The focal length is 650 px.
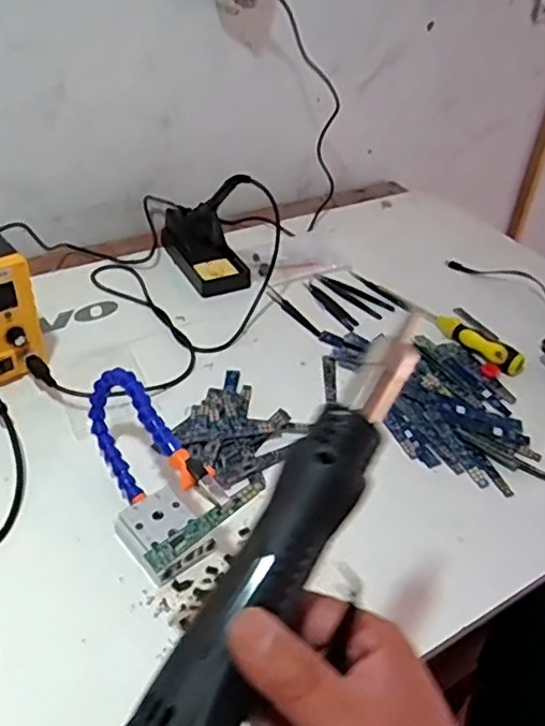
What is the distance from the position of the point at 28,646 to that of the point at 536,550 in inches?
16.65

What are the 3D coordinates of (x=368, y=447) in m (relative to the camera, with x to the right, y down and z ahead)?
(0.044, 0.038, 0.293)

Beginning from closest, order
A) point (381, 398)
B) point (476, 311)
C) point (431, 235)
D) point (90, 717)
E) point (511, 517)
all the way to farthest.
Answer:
point (381, 398)
point (90, 717)
point (511, 517)
point (476, 311)
point (431, 235)

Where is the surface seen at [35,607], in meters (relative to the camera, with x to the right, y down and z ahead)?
(-0.180, 0.186, 0.494)

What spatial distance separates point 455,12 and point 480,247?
1.391 ft

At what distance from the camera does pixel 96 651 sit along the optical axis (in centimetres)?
47.1

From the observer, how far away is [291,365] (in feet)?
2.42

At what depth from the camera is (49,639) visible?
18.77 inches

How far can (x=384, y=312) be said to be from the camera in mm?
805

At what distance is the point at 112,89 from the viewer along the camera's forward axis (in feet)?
3.02

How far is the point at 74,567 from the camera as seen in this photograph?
521mm

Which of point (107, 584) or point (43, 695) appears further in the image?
point (107, 584)

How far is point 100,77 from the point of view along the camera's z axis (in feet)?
2.98

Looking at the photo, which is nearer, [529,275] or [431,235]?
[529,275]

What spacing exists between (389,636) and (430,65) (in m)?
1.14

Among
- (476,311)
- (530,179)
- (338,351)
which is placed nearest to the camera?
(338,351)

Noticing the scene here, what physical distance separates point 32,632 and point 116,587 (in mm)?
66

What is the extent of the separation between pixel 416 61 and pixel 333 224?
0.41 m

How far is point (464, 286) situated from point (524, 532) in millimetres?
413

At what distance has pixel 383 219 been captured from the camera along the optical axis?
3.345ft

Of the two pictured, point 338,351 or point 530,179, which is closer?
point 338,351

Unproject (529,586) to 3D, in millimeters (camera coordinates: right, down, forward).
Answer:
(219, 190, 550)

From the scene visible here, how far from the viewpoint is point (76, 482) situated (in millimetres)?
582
